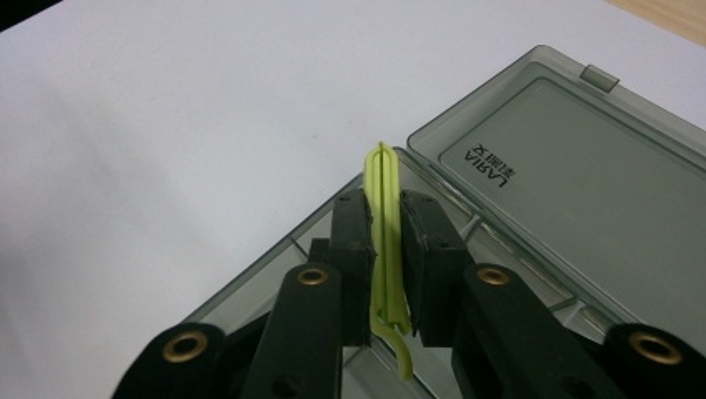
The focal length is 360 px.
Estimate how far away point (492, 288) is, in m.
0.07
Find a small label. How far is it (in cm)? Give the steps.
Position in the image: (483, 160)
Edges: (470, 150), (508, 180)
Size in pixels = √((508 - 470)² + (180 - 150)²) = 48 px
Actual size ≈ 2.5 cm
Depth = focal length × actual size / size in pixels = 360 × 2.5 / 48 = 18.8 cm
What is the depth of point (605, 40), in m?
0.24
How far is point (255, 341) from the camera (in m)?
0.07
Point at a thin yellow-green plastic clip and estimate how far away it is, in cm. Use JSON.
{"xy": [390, 323], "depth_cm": 8.4}
